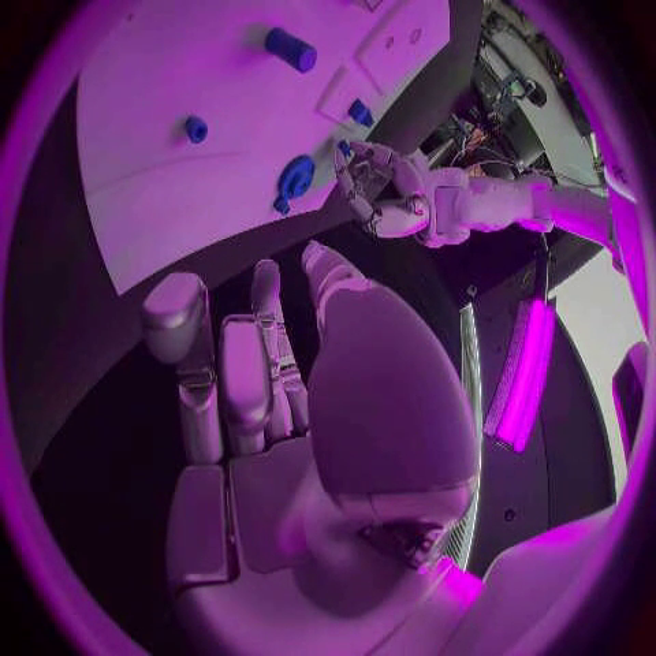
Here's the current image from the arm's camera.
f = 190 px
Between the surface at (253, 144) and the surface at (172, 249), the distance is 0.124 m.
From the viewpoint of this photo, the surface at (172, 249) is 0.156 m away.
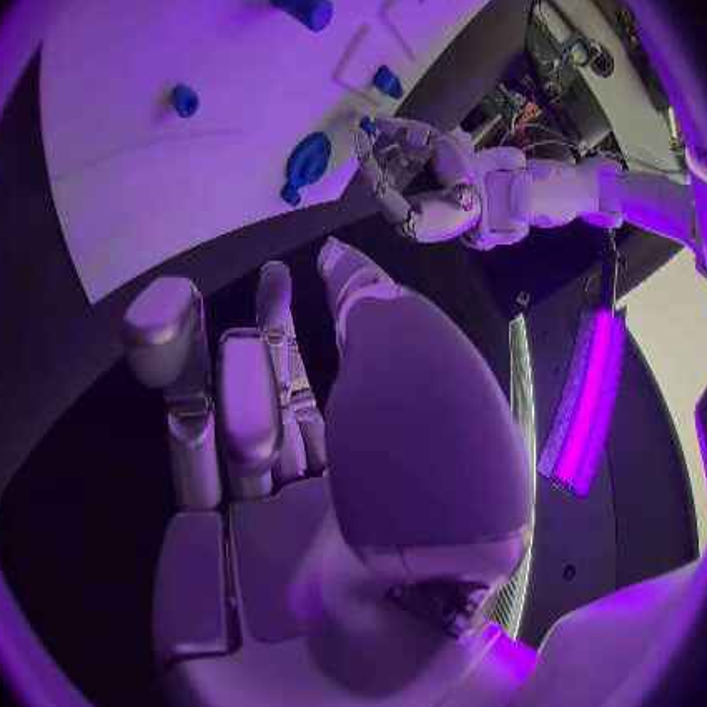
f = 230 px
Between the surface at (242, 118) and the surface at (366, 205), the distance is 0.502 m.
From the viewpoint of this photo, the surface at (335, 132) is 0.220 m away.
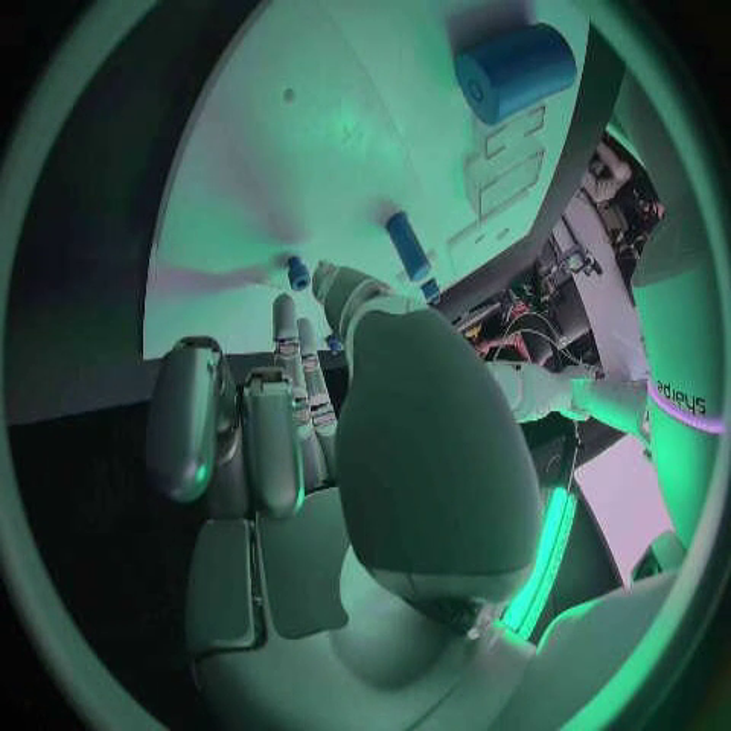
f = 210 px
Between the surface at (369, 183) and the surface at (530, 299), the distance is 0.772 m.
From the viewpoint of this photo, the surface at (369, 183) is 0.105 m away.
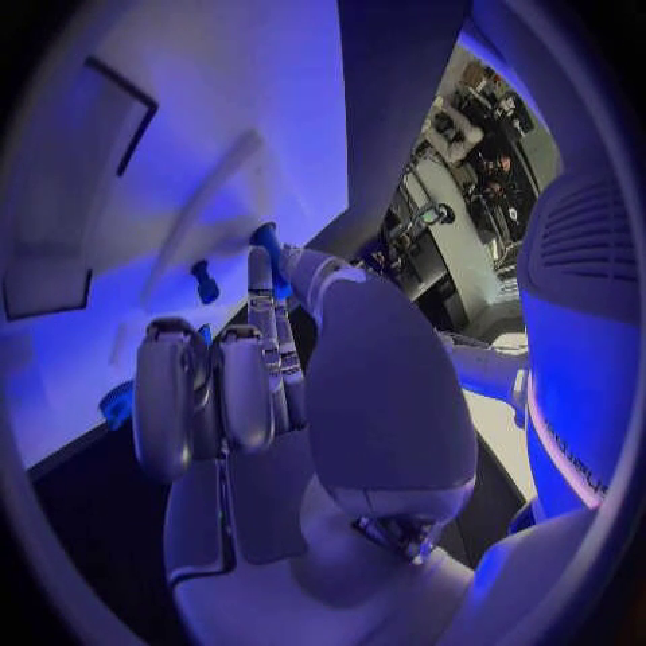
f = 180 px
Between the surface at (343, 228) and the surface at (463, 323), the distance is 3.157 m.
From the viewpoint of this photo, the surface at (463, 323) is 2.414 m away.
